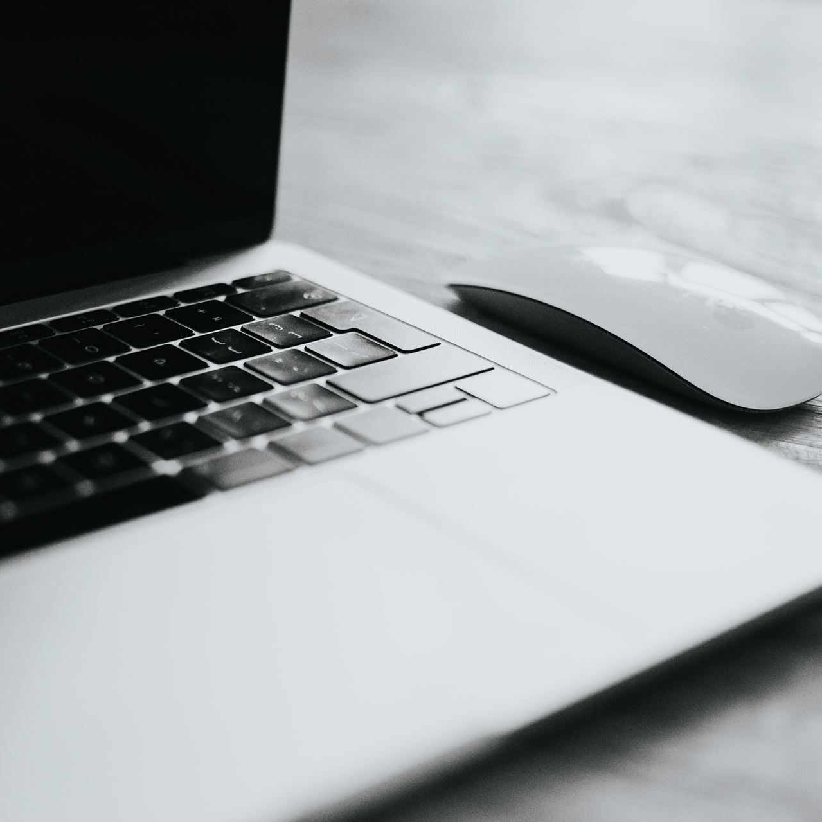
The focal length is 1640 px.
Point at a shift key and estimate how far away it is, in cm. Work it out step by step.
Pixel: (410, 373)
Edge pixels: (333, 387), (485, 359)
Span in pixels = √((485 − 333)² + (387 − 359)²) = 155 px
True span ≈ 3.7 cm
Depth = focal length × true span / span in pixels = 1640 × 3.7 / 155 = 39.1 cm
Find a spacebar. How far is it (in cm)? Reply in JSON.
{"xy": [3, 540], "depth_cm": 32.4}
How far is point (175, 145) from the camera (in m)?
0.45
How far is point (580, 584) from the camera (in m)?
0.32
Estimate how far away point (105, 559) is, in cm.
32.4
